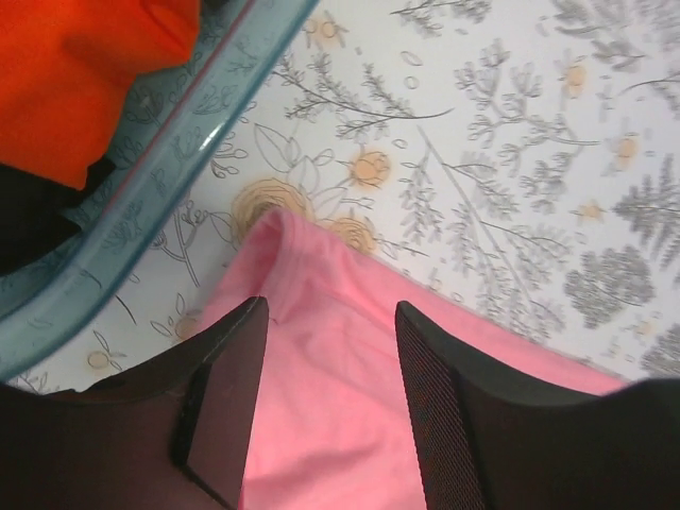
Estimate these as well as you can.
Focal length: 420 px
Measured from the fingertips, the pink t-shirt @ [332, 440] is 11.2 cm away.
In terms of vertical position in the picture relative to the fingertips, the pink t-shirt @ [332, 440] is further down.
